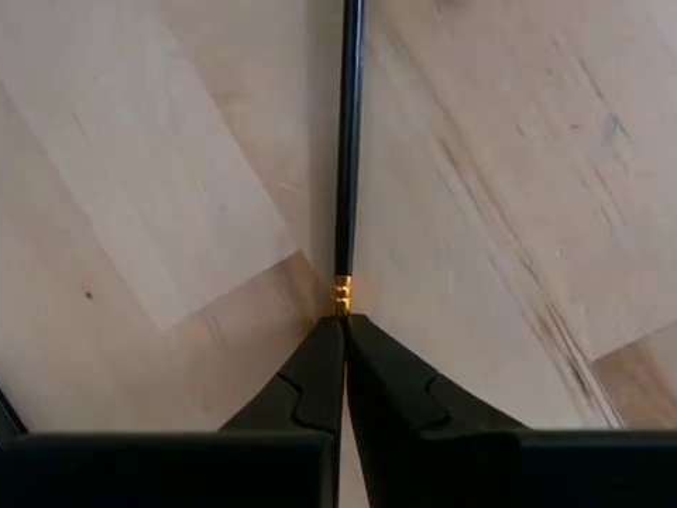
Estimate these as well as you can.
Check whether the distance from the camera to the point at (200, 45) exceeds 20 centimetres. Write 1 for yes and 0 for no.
0

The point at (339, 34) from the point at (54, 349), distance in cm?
8.4 centimetres.

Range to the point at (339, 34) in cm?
8.0 centimetres.

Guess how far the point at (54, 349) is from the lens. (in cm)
9.0 centimetres.

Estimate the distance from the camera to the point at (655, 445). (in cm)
3.6 centimetres.

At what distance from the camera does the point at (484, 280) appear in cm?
8.6 centimetres.

